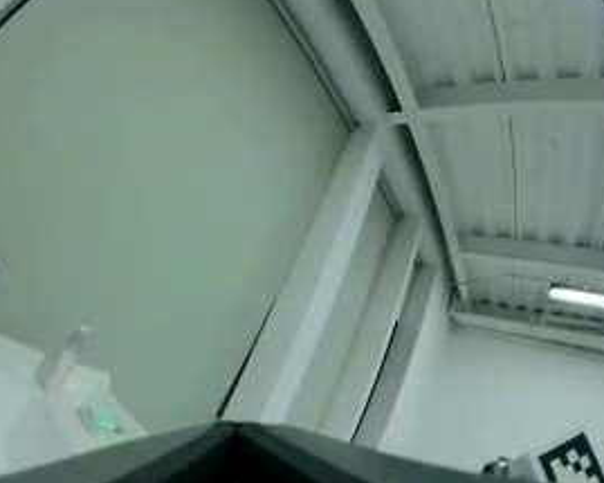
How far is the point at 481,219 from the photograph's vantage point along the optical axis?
2911 mm

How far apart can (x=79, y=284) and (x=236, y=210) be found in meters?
0.702

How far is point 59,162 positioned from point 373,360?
7.142 feet

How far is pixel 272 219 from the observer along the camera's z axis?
159.1cm

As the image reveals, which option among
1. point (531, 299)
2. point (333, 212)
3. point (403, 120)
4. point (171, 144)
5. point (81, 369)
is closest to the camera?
point (81, 369)

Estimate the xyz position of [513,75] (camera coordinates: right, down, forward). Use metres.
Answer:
(1.203, -0.926, 1.714)

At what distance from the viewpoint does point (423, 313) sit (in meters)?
3.105

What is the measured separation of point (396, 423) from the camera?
2.893 m

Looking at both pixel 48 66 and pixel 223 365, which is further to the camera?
pixel 223 365

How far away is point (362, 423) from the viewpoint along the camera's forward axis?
276.8cm

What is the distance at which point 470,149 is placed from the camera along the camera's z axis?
2312 mm

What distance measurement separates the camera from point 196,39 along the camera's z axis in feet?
3.758

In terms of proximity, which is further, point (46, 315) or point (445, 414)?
point (445, 414)

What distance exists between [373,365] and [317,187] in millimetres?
1288

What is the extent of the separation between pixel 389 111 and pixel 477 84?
1.777 feet

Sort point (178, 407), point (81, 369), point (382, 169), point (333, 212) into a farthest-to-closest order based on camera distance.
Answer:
point (382, 169), point (333, 212), point (178, 407), point (81, 369)

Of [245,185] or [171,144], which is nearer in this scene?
[171,144]

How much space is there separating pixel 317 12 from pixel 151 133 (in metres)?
1.042

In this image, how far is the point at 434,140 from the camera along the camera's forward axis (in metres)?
2.356

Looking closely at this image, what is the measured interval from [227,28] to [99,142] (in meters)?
0.750

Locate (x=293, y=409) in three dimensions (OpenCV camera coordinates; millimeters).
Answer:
(-32, 1004, 1891)

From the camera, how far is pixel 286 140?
1612 millimetres

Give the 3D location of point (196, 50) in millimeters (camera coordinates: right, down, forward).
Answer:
(-376, -730, 1150)
